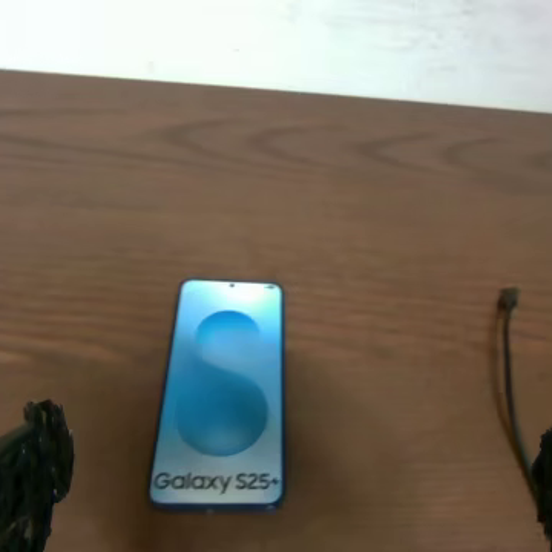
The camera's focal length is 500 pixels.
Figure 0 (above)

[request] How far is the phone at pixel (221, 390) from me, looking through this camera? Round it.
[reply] 12 inches.
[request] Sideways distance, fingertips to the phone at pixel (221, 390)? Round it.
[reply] Left by 2 inches.
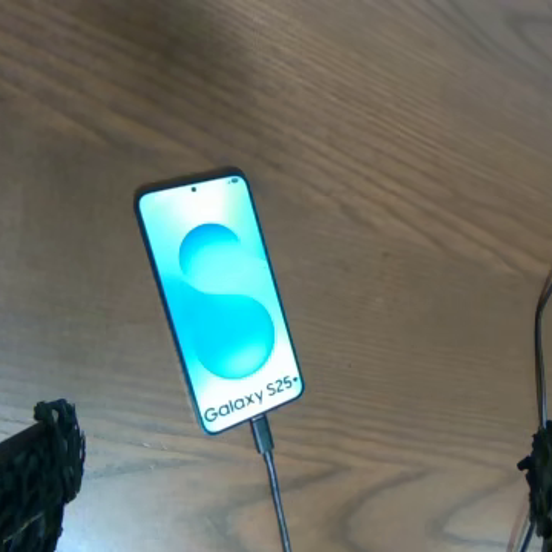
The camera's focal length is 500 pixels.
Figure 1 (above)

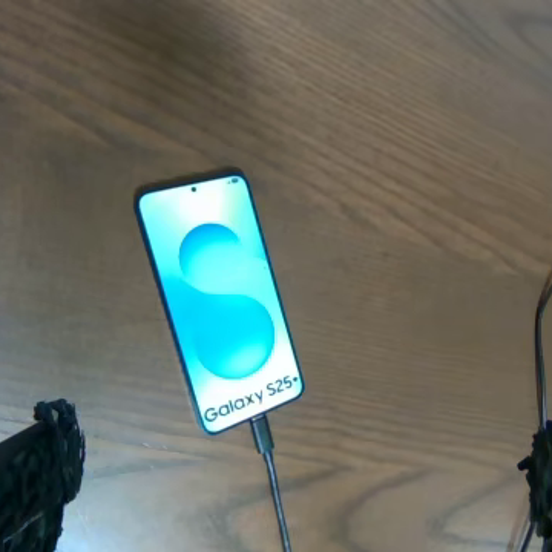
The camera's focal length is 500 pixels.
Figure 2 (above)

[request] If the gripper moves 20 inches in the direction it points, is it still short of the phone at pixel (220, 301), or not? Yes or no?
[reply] No.
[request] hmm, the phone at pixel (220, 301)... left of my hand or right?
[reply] Left.
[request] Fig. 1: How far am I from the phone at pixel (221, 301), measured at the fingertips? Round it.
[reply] 9 inches.
